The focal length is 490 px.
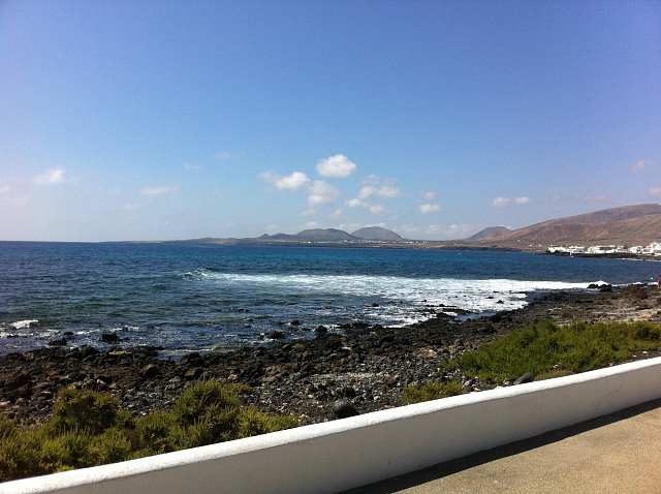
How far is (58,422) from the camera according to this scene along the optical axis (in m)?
5.99

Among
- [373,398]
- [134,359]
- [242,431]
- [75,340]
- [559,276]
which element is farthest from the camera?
[559,276]

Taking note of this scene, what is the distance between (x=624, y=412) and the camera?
18.6 feet

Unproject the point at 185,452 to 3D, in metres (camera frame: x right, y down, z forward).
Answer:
(-0.98, 1.39, 3.30)

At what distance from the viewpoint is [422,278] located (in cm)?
5266

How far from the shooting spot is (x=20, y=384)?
1210cm

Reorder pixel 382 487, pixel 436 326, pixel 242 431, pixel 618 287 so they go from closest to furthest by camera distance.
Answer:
pixel 382 487 < pixel 242 431 < pixel 436 326 < pixel 618 287

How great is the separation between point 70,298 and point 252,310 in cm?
1163

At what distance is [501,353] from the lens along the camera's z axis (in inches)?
486

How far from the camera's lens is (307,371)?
13.3 meters

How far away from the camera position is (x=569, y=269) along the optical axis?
7225 centimetres

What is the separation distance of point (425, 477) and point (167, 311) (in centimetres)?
2343

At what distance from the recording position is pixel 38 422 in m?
8.99

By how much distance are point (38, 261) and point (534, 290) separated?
6055cm

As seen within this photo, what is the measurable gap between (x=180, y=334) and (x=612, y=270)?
68.4 metres

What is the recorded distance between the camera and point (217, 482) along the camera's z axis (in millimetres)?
3332

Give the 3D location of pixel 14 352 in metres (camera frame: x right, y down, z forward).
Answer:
(-10.25, 3.44, 15.83)

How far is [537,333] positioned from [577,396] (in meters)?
9.13

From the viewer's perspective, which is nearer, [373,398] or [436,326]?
[373,398]

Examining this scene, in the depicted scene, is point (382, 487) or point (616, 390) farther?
point (616, 390)

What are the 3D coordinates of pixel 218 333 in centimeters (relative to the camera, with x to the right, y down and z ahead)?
(-458, 353, 1992)

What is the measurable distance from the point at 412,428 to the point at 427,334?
15.9 meters
